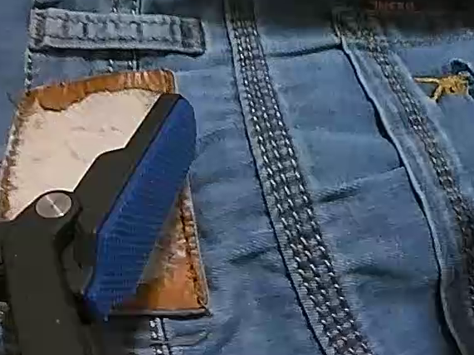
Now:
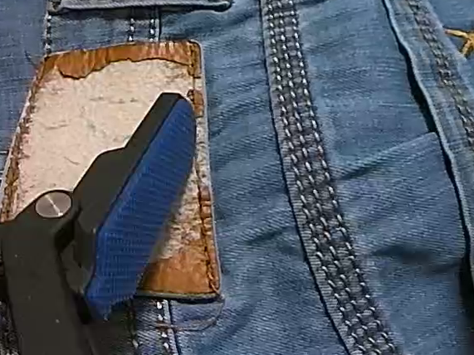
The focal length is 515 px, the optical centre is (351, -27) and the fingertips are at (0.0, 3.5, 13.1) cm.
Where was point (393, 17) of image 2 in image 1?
[360, 74]
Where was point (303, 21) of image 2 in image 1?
[273, 68]
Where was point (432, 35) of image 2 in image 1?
[401, 86]
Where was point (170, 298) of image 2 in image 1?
[162, 316]
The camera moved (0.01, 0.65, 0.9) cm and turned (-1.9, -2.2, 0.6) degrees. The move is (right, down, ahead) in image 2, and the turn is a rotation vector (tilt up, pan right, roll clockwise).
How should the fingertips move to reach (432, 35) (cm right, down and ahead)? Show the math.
Match in image 1: (401, 86)
Lens distortion: too large to triangulate
Depth by eye ≈ 14.1 cm
Right of the camera = (x - centre x) * depth / focal length = (432 - 351) * 14.1 / 515 = 2.2 cm
Down from the camera = (y - centre y) * depth / focal length = (35 - (-27)) * 14.1 / 515 = 1.7 cm
From the fingertips = (right, down, depth) - fingertips = (2.2, 1.7, 14.1) - (0.0, 3.5, 13.1) = (2.2, -1.8, 1.0) cm
If I closed now, would that point be between the fingertips? maybe
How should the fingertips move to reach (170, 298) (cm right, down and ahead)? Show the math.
Match in image 1: (162, 316)
Lens distortion: too large to triangulate
Depth by eye ≈ 8.3 cm
Right of the camera ≈ -3.6 cm
Down from the camera ≈ 6.5 cm
From the fingertips = (right, down, depth) - fingertips = (-3.6, 6.5, 8.3) - (0.0, 3.5, 13.1) = (-3.6, 3.0, -4.8) cm
If I closed now, would that point be between the fingertips? no
